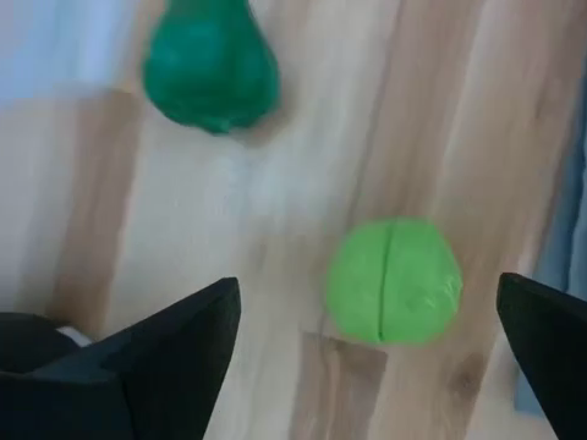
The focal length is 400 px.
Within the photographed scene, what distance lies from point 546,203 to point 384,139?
74mm

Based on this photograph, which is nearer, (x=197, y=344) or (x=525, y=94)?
(x=197, y=344)

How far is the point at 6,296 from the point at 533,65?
25.9 cm

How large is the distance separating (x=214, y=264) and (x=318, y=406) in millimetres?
81

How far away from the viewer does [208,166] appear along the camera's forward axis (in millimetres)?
180

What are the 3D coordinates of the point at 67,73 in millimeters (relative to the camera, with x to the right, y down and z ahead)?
(-100, -65, 186)

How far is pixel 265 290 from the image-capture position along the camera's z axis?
0.180m

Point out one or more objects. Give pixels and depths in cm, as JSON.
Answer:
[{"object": "light green round toy fruit", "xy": [394, 280], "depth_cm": 13.4}]

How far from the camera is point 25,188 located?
0.193 meters

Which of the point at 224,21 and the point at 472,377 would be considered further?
the point at 472,377

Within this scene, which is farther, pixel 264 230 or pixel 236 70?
pixel 264 230

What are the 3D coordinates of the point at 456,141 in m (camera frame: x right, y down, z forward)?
(0.070, -0.034, 0.164)

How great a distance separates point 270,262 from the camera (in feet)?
0.587

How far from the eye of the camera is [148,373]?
0.068m

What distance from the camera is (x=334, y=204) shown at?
0.568 feet

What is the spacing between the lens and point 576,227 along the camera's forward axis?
15.0 cm

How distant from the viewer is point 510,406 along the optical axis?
0.168 metres

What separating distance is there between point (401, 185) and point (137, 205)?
0.389 ft
